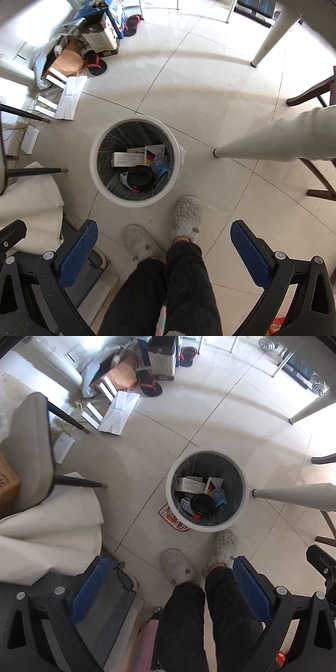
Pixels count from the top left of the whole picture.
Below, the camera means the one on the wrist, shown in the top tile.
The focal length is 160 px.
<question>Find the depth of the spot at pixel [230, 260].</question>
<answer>25.7 inches.</answer>
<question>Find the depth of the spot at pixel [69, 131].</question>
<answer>27.3 inches.</answer>
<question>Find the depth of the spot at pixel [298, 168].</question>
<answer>25.3 inches.</answer>
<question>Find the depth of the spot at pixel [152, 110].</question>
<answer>26.6 inches.</answer>
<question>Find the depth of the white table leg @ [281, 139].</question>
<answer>8.0 inches.</answer>
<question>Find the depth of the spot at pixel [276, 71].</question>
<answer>25.6 inches.</answer>
